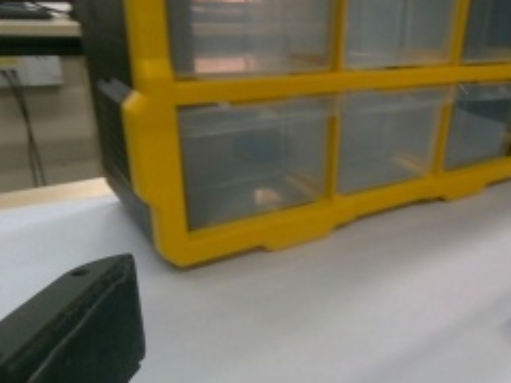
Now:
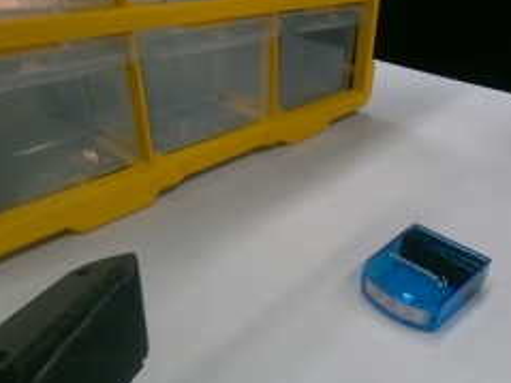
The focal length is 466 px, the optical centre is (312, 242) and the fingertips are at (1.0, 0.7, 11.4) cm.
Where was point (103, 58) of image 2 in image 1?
[313, 112]
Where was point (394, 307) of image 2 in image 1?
out of view
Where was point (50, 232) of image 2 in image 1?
[249, 246]
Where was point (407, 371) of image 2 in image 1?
out of view
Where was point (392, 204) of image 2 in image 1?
out of view
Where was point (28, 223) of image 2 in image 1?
[236, 236]
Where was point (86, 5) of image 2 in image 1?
[309, 70]
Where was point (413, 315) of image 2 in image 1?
out of view
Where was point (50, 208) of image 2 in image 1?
[252, 227]
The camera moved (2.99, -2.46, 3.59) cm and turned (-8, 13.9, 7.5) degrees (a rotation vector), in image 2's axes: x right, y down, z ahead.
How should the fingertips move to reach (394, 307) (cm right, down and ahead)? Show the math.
Same point in image 1: out of view, so can't triangulate
Depth by eye ≈ 23.4 cm
Right of the camera = (x - centre x) * depth / focal length = (394 - 312) * 23.4 / 466 = 4.1 cm
Down from the camera = (y - centre y) * depth / focal length = (307 - 242) * 23.4 / 466 = 3.3 cm
From the fingertips = (right, down, depth) - fingertips = (4.1, 3.3, 23.4) - (1.0, 0.7, 11.4) = (3.1, 2.6, 12.0) cm
Between the fingers? no
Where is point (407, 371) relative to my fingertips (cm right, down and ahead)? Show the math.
Same point in image 1: out of view, so can't triangulate
Depth by eye ≈ 21.4 cm
Right of the camera = (x - centre x) * depth / focal length = (407 - 312) * 21.4 / 466 = 4.4 cm
Down from the camera = (y - centre y) * depth / focal length = (371 - 242) * 21.4 / 466 = 5.9 cm
From the fingertips = (right, down, depth) - fingertips = (4.4, 5.9, 21.4) - (1.0, 0.7, 11.4) = (3.4, 5.2, 10.0) cm
Between the fingers? no
